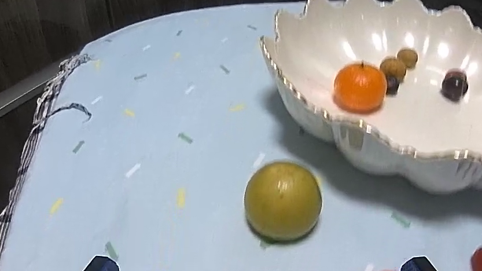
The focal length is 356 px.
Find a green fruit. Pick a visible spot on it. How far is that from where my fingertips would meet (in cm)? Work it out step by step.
Where the fingertips would meet: at (258, 253), depth ≈ 13.1 cm
Green fruit: at (282, 201), depth ≈ 20.2 cm
Ahead = object depth - fingertip depth = 20.2 - 13.1 = 7.1 cm
Right of the fingertips ≈ 1.4 cm
Down from the fingertips ≈ -1.1 cm
Distance = √(ahead² + right² + down²) = √(7.1² + 1.4² + (-1.1)²) = 7.3 cm
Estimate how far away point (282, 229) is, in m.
0.207
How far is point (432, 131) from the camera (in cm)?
28.9
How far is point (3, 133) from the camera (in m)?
0.475
